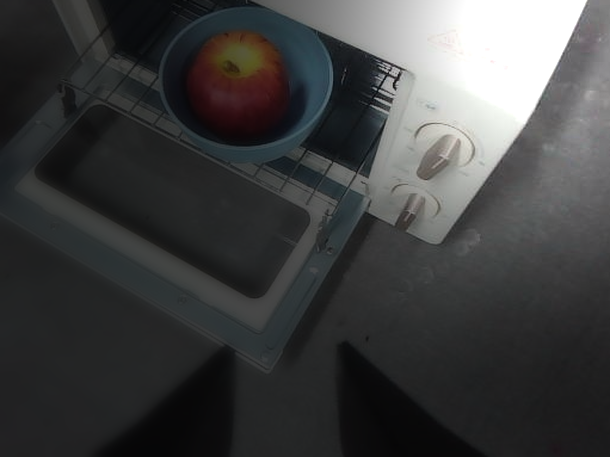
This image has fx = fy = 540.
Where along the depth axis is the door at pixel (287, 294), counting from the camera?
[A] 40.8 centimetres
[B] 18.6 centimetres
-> [A]
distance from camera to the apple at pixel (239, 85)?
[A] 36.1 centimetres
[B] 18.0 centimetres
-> [A]
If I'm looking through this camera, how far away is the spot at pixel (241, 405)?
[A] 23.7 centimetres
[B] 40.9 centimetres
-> [B]
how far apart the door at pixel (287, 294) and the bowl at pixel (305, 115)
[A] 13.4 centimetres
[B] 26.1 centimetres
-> [A]
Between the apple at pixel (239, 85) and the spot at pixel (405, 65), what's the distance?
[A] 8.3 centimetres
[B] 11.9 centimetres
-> [B]
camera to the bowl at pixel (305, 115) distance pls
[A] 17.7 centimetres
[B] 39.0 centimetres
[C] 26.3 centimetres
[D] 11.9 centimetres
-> [B]
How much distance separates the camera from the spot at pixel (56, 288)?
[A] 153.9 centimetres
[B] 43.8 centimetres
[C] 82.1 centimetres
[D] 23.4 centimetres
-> [B]
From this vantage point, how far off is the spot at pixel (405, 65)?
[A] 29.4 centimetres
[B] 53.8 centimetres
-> [A]
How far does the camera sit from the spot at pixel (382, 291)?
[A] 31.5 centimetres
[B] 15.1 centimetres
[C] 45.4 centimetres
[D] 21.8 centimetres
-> [C]
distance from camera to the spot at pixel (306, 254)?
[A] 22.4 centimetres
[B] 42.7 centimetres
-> [B]
